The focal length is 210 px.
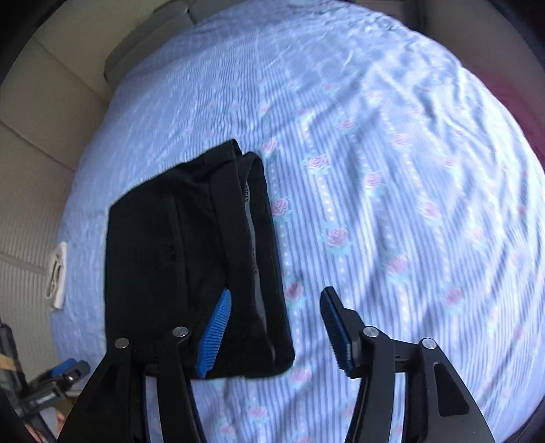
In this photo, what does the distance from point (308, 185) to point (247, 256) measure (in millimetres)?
94

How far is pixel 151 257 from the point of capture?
0.234 m

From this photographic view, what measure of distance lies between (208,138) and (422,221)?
30.5cm

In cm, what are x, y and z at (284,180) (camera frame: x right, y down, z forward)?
(1.0, -5.8, 22.1)

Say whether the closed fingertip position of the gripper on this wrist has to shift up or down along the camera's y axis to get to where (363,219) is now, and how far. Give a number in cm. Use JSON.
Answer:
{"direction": "up", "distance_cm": 5.0}

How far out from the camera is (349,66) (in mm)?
249

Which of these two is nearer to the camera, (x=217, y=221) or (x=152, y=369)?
(x=152, y=369)

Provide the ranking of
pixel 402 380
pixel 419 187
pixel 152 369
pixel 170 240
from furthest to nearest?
pixel 170 240, pixel 419 187, pixel 402 380, pixel 152 369

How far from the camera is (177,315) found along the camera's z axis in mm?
203

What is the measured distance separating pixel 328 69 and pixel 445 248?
314mm

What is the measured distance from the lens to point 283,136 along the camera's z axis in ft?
0.786

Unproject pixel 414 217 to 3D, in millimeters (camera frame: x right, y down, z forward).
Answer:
(128, -16, 164)

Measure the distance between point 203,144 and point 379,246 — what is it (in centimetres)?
27.8

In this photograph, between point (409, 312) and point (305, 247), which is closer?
point (409, 312)

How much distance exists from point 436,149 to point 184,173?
0.293 metres

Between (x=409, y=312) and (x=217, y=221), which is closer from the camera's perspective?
(x=409, y=312)

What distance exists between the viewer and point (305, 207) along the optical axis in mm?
205

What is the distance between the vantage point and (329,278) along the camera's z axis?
0.588 ft

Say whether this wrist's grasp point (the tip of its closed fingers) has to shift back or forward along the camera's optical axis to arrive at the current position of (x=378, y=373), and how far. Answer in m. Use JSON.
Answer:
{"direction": "back", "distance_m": 0.079}

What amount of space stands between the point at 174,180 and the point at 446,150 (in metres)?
0.325

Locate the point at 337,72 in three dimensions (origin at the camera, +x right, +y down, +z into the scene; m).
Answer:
(0.098, -0.257, 0.251)

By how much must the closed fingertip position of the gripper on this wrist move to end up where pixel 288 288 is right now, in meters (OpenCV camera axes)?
(0.011, 0.013, 0.060)

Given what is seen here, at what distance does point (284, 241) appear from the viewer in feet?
0.666

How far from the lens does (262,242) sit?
0.645 feet

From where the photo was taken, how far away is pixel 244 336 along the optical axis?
16.7 cm

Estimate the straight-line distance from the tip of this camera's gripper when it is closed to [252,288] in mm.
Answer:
54

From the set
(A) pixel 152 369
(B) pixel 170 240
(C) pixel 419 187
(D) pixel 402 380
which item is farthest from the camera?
(B) pixel 170 240
